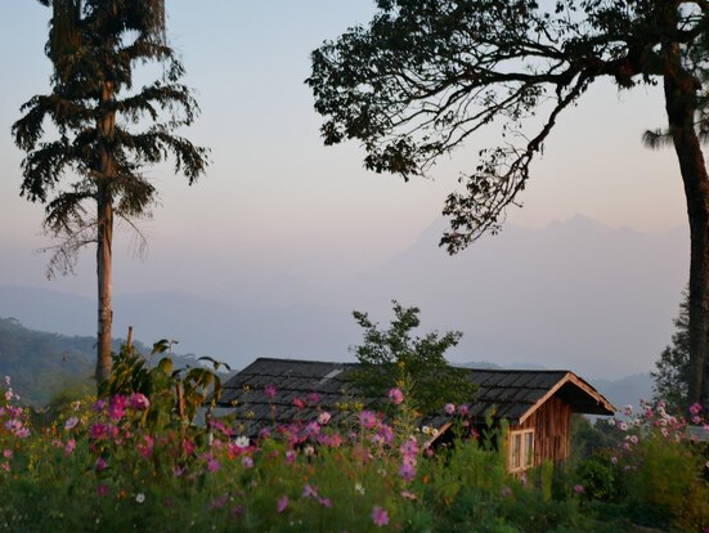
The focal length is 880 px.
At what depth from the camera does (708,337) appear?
11.7 metres

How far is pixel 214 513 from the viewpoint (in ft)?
17.4

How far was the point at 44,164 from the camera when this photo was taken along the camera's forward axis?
23.3 metres

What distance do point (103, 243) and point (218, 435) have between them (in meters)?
17.5

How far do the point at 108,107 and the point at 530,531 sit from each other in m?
19.2

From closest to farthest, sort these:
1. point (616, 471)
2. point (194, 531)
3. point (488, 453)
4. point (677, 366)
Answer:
1. point (194, 531)
2. point (488, 453)
3. point (616, 471)
4. point (677, 366)

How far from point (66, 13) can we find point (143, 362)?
1890cm

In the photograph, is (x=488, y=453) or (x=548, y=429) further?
(x=548, y=429)

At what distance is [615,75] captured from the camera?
12539mm

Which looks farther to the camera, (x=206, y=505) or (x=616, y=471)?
(x=616, y=471)

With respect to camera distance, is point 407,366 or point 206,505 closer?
point 206,505

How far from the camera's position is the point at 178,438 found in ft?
20.2

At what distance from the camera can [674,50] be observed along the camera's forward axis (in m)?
11.5

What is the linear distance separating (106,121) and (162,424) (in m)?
18.9

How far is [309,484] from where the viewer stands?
208 inches

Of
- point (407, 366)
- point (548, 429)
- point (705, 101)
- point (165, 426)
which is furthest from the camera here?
point (548, 429)

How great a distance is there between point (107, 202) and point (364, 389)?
30.4ft

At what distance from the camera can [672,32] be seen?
37.6 feet

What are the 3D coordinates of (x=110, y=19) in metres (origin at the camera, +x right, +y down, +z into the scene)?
(-6.69, -6.75, 24.29)

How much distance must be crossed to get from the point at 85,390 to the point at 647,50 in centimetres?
2060

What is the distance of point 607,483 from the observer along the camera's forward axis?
13.8 m

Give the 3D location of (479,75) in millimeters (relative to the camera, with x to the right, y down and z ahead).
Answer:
(1899, -2905, 13366)

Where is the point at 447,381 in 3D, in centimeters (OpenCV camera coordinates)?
(196, 243, 1851)
